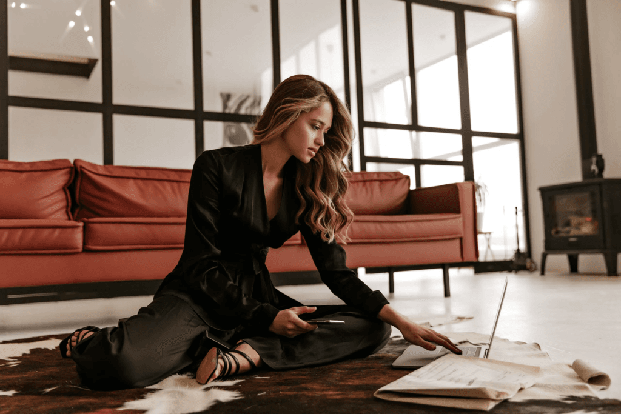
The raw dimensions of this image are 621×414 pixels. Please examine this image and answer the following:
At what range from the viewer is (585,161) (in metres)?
4.75

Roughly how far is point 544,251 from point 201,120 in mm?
3521

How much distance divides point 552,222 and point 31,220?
4438 millimetres

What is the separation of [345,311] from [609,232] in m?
3.74

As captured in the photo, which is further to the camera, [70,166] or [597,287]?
[597,287]

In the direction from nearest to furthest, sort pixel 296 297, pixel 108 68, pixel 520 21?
1. pixel 296 297
2. pixel 108 68
3. pixel 520 21

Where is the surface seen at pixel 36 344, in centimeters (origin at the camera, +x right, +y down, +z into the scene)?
(-102, 51, 178)

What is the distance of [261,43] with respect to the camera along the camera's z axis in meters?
4.60

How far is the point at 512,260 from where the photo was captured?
529cm

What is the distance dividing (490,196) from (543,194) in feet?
2.60

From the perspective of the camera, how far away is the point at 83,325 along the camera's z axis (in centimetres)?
233

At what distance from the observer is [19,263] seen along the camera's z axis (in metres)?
2.18

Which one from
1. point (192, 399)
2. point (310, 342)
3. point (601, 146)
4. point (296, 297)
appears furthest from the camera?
point (601, 146)

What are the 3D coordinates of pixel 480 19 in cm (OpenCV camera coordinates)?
(204, -225, 575)

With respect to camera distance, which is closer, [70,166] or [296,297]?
[70,166]

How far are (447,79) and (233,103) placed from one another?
2563 mm

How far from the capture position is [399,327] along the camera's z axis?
1274 mm

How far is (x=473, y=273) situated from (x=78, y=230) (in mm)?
4137

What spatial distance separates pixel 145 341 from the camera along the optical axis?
1135 mm

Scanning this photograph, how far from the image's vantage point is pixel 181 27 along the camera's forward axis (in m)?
4.30

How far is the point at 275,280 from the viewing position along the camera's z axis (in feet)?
8.78

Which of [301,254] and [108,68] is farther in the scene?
[108,68]

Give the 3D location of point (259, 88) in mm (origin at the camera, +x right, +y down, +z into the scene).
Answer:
(-485, -1126, 4547)
